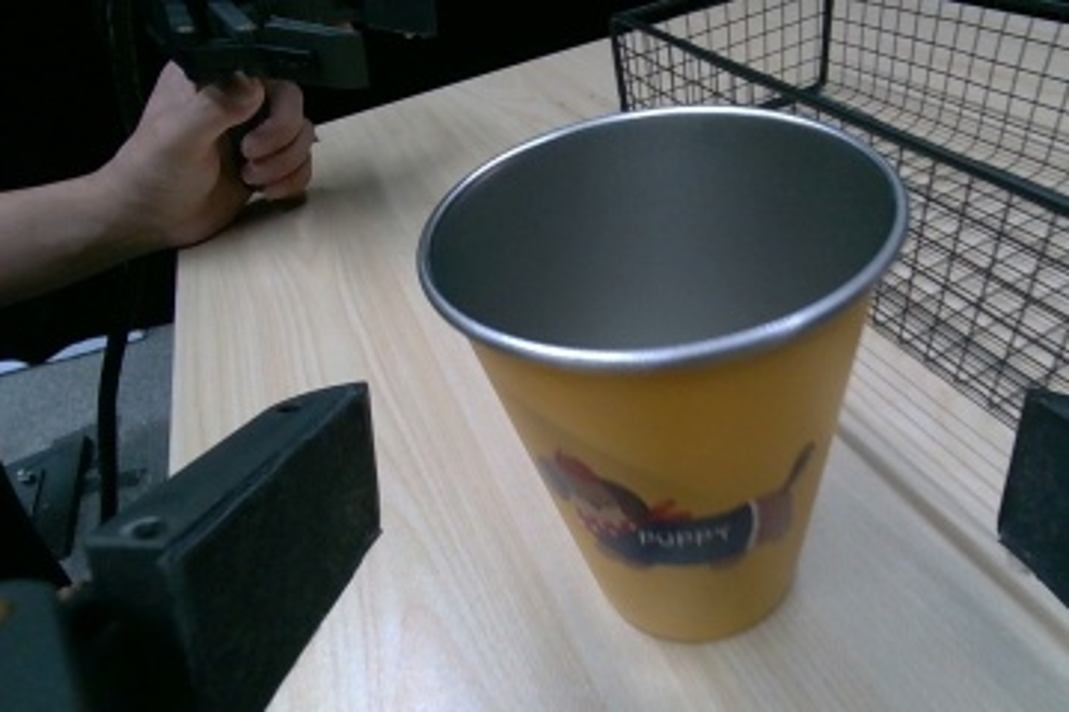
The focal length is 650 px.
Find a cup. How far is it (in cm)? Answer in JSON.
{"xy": [678, 369], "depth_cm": 8.6}
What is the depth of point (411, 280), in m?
0.32
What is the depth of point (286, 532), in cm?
7.1
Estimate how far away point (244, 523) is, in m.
0.06
